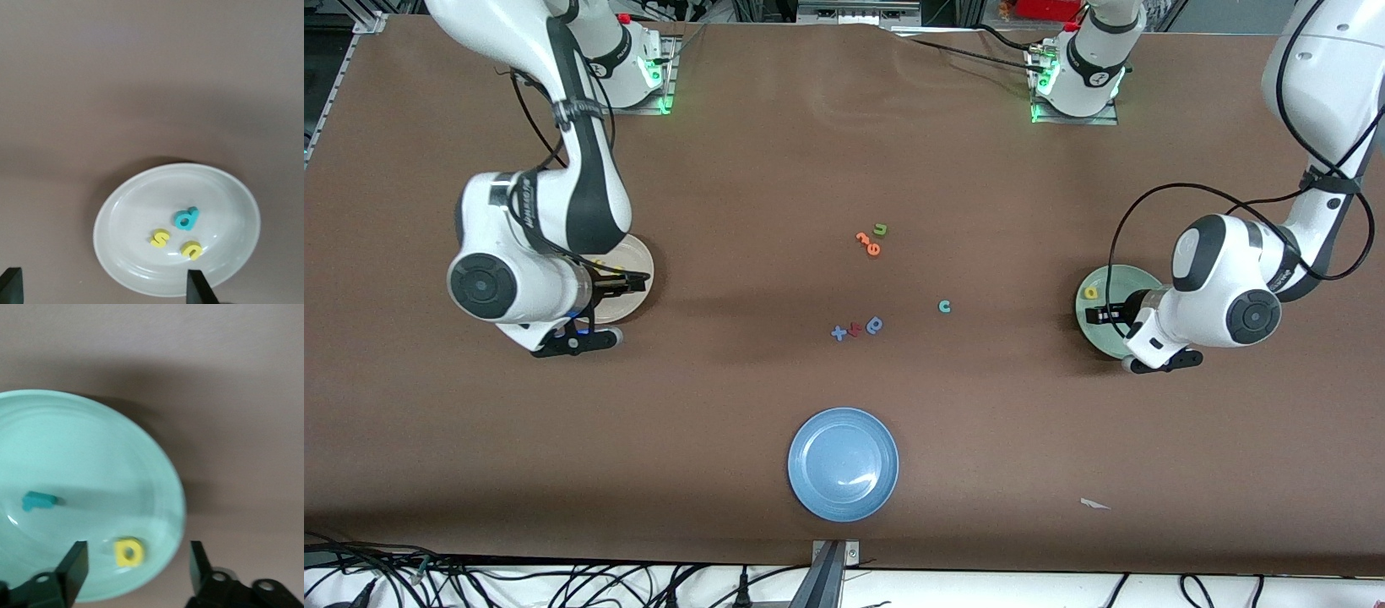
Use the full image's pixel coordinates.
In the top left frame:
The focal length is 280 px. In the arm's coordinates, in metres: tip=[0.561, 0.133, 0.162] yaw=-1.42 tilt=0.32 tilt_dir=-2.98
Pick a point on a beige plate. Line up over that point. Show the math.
Beige plate: at (226, 194)
Spot straight below the gripper: (113, 164)
Offset right in the image ≈ 0.131 m
Offset up in the image ≈ -0.037 m
Image right, in the arm's axes = (cos(yaw), sin(yaw)) = (cos(-1.42), sin(-1.42)) = (0.150, -0.989)
Image up, in the arm's axes = (-sin(yaw), cos(yaw)) = (0.989, 0.150)
Move = offset right * image right + offset up * image up = 0.131 * (0.150, -0.989) + (-0.037) * (0.989, 0.150) = (-0.017, -0.135) m
Target = tip + move = (0.561, 0.133) + (-0.017, -0.135) = (0.544, -0.002) m
Distance to move = sqrt((-0.017)^2 + (-0.135)^2) = 0.136 m
Lined up to begin with (within 0.02 m)? 0.136 >= 0.02, so no
